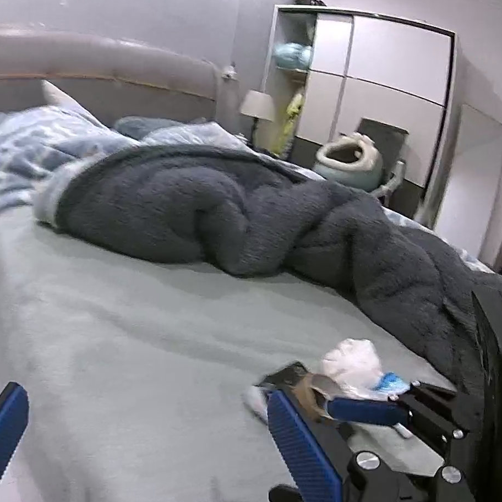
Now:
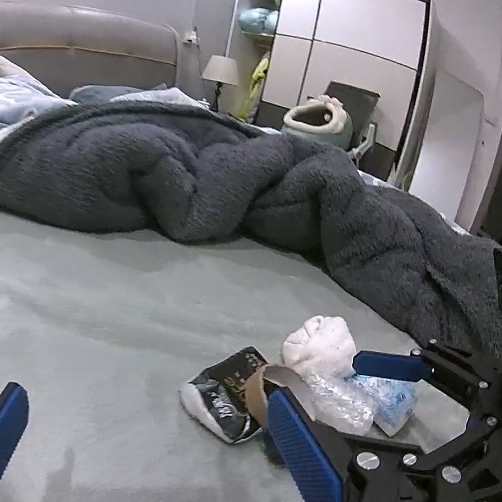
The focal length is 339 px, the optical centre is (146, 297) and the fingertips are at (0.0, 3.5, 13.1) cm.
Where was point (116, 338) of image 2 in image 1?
[190, 352]
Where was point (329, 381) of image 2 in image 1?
[360, 389]
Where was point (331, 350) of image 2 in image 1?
[361, 365]
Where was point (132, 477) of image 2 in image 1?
[203, 467]
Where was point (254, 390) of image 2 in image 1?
[301, 394]
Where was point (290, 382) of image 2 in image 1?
[330, 389]
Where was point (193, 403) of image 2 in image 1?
[256, 402]
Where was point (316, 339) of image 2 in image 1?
[348, 357]
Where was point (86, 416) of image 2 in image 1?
[172, 415]
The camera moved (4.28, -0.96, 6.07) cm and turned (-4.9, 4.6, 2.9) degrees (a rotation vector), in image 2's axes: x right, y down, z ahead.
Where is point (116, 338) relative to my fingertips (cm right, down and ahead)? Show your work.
In image 1: (190, 352)
Lens distortion: small
With the camera's turn undone = (190, 352) rotated by (4.9, -4.6, -2.9) degrees = (164, 321)
Disparity in x = 164 - 116 = 48 px
Pixels from centre = 164 - 146 = 18 px
Depth = (focal length × move right - pixels from centre × move ahead) / disparity = (339 × 4.28 - 18 × 6.07) / 48 = (1450.92 - 109.26) / 48 = 1341.66 / 48 = 28.0 cm
Right of the camera = (x - centre x) × depth / focal length = (116 - 146) × 28.0 / 339 = -2.5 cm
Down from the camera = (y - centre y) × depth / focal length = (338 - 297) × 28.0 / 339 = 3.4 cm
From the fingertips = (right, down, depth) - fingertips = (-2.5, 3.4, 28.0) - (0.0, 3.5, 13.1) = (-2.5, -0.1, 14.9) cm
Is that point where the fingertips would close? no
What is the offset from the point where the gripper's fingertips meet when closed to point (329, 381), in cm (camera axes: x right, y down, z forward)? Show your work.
In image 1: (360, 389)
Lens distortion: too large to triangulate
Depth by eye ≈ 22.5 cm
Right of the camera ≈ 14.0 cm
Down from the camera ≈ 6.4 cm
From the fingertips = (right, down, depth) - fingertips = (14.0, 6.4, 22.5) - (0.0, 3.5, 13.1) = (14.0, 2.9, 9.4) cm
Is that point where the fingertips would close? no
